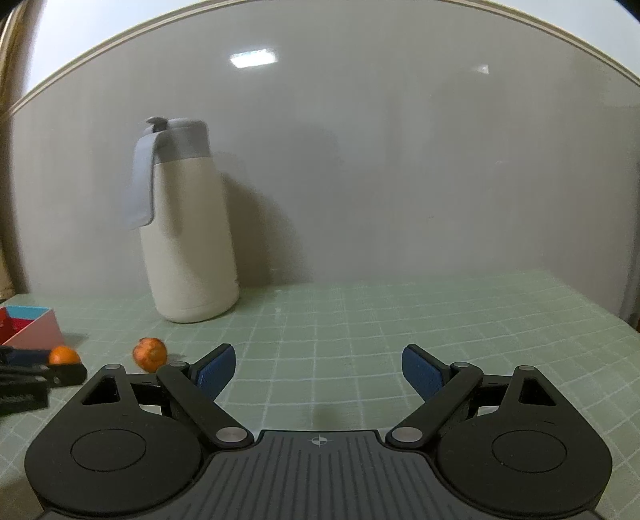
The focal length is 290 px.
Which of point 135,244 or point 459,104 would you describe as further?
point 135,244

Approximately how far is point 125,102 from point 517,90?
74.0cm

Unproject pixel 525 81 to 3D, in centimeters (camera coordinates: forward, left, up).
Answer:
(37.0, -39.3, 37.0)

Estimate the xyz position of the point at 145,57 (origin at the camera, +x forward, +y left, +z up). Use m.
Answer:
(0.387, 0.332, 0.421)

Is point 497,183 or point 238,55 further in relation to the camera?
point 497,183

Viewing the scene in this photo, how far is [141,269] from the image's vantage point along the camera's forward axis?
51.5 centimetres

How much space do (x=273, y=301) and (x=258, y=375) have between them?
17.3 centimetres

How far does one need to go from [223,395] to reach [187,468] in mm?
212

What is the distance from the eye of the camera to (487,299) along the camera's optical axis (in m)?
0.373

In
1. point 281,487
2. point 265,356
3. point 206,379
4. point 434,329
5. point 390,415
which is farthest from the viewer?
point 434,329

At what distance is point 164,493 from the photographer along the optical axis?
36 mm

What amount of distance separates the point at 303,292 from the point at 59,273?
615 mm

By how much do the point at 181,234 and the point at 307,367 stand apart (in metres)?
0.212

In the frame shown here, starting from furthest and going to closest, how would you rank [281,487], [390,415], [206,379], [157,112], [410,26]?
[157,112] → [410,26] → [390,415] → [206,379] → [281,487]

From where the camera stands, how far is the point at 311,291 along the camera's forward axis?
1.497ft

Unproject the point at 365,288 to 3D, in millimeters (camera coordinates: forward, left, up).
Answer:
(452, -74, -18)

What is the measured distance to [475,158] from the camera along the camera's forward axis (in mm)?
429

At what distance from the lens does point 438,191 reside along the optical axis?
0.451 metres

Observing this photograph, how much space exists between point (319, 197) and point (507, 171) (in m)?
0.342

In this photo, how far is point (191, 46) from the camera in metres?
0.385

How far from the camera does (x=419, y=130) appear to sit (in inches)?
16.64

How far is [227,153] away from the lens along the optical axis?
446 millimetres

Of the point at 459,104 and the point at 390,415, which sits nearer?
the point at 390,415
